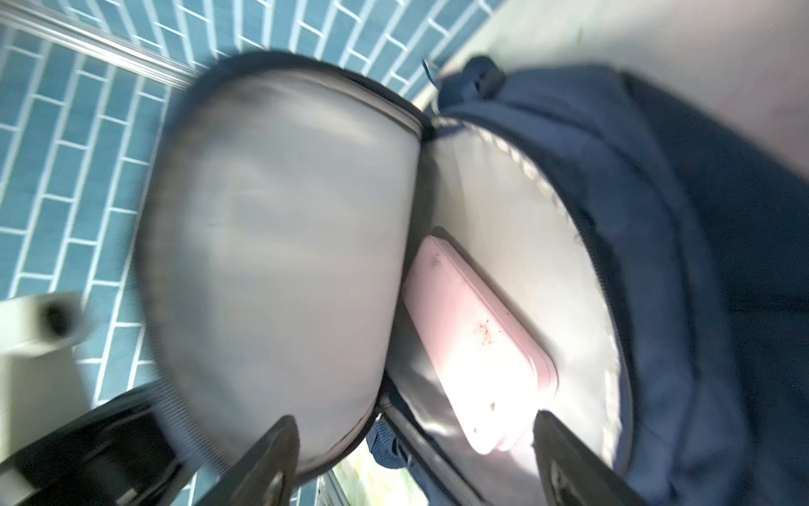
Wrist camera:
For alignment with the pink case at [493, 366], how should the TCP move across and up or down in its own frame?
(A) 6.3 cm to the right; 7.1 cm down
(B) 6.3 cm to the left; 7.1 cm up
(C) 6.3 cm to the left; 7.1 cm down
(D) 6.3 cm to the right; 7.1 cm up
(A)
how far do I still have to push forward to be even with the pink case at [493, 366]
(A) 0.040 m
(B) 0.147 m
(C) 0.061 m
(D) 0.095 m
(D)
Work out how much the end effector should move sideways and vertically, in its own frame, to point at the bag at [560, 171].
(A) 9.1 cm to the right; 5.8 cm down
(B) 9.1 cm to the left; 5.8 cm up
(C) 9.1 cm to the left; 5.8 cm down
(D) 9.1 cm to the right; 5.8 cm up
(D)
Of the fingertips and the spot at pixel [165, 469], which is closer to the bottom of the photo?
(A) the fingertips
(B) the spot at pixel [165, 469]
(B)
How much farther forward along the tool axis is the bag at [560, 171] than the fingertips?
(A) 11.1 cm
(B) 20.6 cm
(A)
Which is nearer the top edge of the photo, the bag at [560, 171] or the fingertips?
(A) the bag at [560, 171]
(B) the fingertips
(A)
